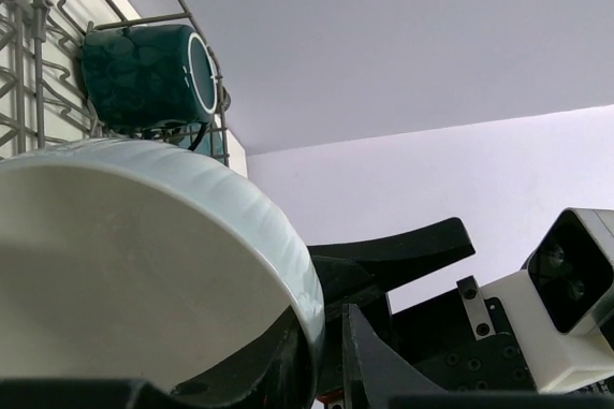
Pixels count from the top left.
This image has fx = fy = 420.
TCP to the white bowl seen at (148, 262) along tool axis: 0.5 inches
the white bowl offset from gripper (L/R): 2.5 inches to the left
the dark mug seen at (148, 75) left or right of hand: left
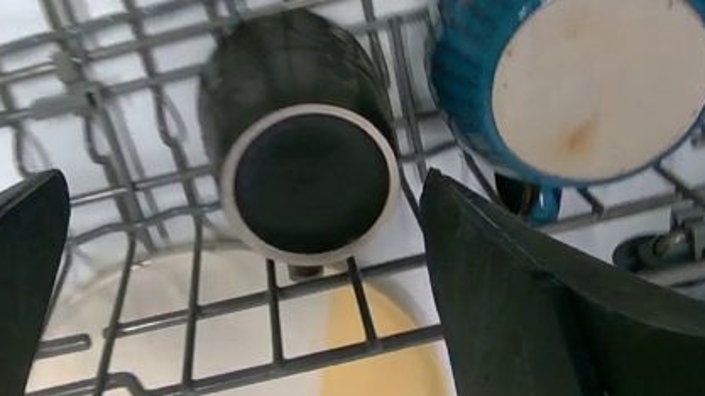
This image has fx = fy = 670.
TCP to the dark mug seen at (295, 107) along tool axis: 1.2 inches
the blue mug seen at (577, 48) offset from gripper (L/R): 3.6 inches to the right
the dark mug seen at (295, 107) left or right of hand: right
